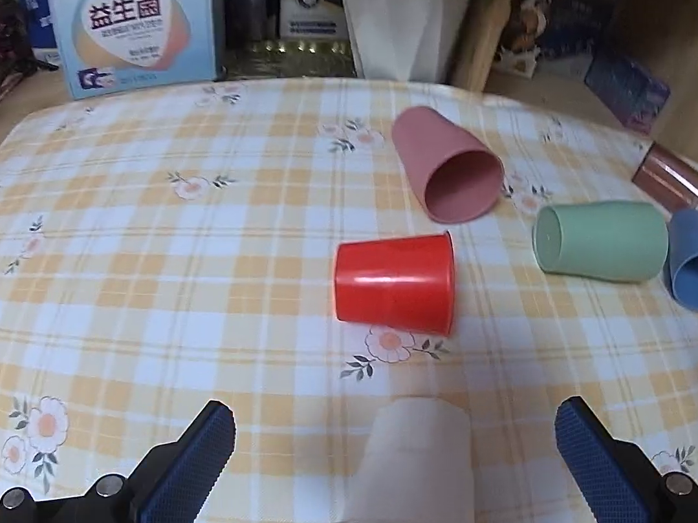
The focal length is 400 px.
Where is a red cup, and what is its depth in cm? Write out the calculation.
Location: (396, 286)
Endpoints: (333, 284), (455, 284)
Size in the image = 455 − 333 = 122 px
Real size ≈ 6.7 cm
Distance = focal length × real size / size in the image = 400 × 6.7 / 122 = 22.0 cm
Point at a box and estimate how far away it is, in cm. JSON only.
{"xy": [138, 18], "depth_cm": 37.1}
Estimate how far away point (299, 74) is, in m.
0.515
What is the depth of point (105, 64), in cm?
41.0
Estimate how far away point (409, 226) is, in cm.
31.6
